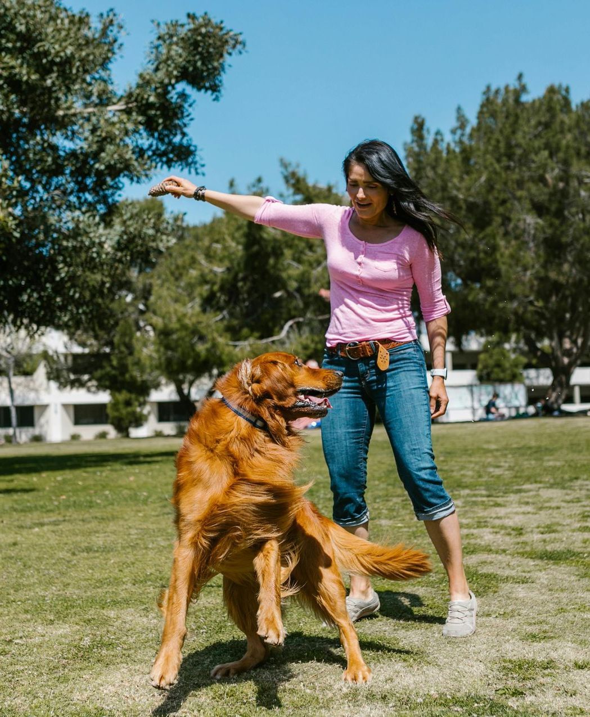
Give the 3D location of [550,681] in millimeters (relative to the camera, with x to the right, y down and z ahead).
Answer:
(1085, 1374, 3162)

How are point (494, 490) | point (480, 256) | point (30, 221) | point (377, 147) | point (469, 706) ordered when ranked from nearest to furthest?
point (469, 706) → point (377, 147) → point (494, 490) → point (30, 221) → point (480, 256)

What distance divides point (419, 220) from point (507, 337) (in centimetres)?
3713

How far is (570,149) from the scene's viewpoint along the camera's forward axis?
105 ft

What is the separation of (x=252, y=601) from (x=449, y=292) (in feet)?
104

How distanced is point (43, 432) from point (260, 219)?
56.9 metres

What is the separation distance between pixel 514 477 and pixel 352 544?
8.30m

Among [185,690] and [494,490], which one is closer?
[185,690]

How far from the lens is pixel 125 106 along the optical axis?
17.2 meters

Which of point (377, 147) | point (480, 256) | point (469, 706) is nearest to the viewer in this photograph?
point (469, 706)

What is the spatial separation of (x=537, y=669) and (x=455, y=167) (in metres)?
33.1

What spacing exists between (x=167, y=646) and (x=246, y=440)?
95 centimetres

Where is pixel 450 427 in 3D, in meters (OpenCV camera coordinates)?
(7.12, 3.15, 34.16)

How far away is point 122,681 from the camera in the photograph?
3381mm

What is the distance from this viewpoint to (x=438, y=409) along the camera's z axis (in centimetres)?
432

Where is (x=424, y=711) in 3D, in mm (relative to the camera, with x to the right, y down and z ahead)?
(509, 1381, 2914)

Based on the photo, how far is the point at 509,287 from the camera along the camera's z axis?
31906mm

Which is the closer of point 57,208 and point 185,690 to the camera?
point 185,690

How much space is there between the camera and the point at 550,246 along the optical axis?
107 ft

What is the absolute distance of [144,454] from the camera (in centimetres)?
2216

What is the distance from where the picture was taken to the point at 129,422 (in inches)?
1876

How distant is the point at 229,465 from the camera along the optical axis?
3.38 meters

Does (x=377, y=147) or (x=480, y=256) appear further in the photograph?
(x=480, y=256)
